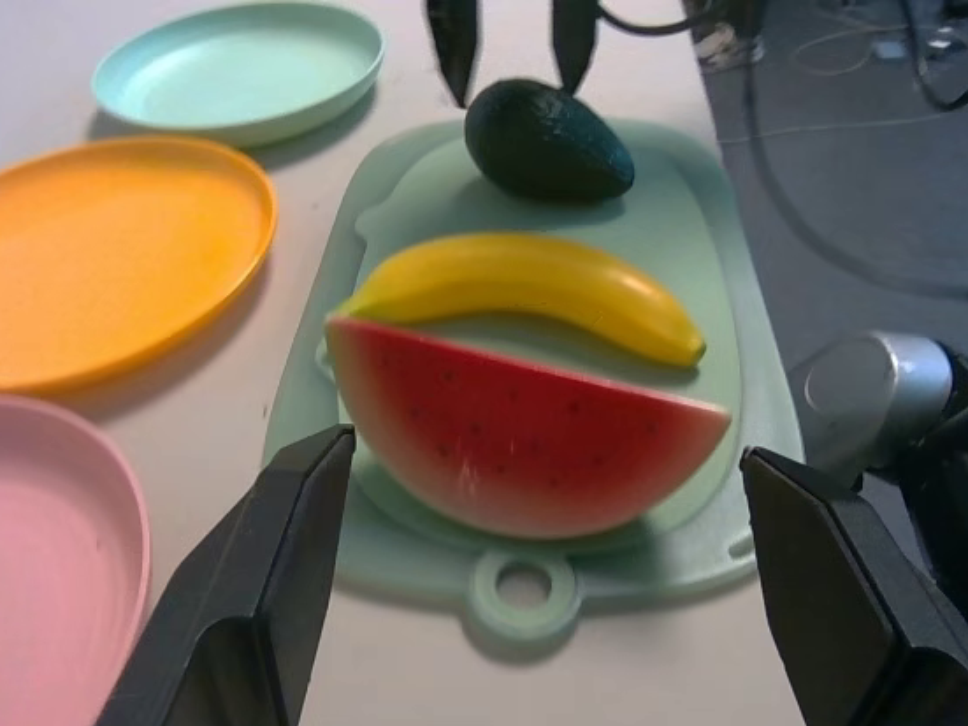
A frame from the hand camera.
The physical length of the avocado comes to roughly ninety-eight millimetres.
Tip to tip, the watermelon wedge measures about one hundred fourteen millimetres.
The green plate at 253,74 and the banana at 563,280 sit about three hundred thirty-nine millimetres from each other.
